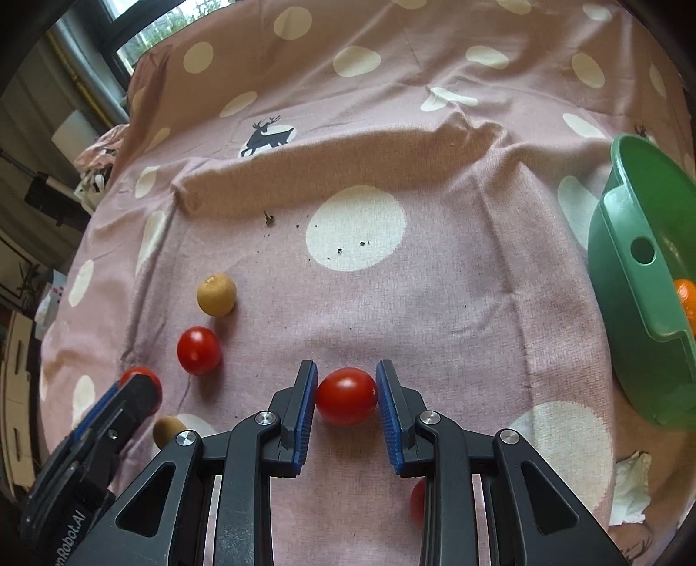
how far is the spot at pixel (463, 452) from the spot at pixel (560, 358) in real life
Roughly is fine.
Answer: 0.08 metres
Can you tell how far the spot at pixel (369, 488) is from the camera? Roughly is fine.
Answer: 0.11 metres
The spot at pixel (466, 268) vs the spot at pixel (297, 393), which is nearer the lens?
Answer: the spot at pixel (297, 393)
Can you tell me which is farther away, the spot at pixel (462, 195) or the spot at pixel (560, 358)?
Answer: the spot at pixel (462, 195)
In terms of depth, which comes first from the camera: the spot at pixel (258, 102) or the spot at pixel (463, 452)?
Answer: the spot at pixel (463, 452)
